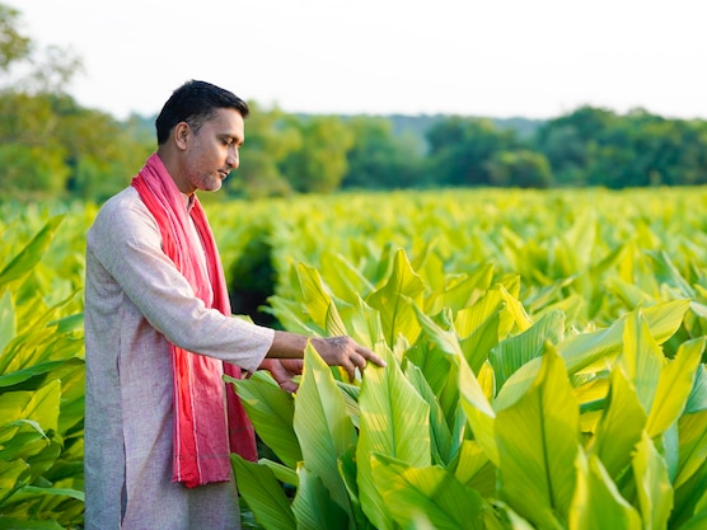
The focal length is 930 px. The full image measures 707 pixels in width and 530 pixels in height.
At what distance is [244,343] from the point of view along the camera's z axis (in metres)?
2.16

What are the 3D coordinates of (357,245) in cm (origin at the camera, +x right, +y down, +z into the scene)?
(3, -13, 654)

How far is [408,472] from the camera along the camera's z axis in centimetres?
161

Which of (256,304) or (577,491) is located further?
(256,304)

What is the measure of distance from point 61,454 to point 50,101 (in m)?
31.8

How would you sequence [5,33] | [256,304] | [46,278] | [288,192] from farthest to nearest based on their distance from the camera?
[288,192] > [5,33] > [256,304] > [46,278]

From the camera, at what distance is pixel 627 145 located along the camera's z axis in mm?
73350

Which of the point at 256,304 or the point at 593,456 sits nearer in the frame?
the point at 593,456

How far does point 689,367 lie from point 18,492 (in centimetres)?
189

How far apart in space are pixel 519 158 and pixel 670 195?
5671cm

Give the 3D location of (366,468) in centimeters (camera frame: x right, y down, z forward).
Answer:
(2, 37, 171)

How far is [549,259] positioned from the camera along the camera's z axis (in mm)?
5179

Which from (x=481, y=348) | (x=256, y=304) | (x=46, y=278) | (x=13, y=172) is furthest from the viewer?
(x=13, y=172)

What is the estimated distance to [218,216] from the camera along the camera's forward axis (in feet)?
46.8

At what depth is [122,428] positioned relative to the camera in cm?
228

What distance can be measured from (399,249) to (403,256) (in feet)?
0.25

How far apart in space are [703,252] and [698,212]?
590 cm

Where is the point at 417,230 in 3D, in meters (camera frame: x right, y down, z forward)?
(0.61, -0.33, 8.91)

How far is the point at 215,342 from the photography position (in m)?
2.14

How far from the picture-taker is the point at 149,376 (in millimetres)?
2277

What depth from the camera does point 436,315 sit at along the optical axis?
2.81m

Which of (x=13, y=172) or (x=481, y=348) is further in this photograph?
(x=13, y=172)

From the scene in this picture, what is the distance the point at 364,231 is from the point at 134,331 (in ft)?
26.6
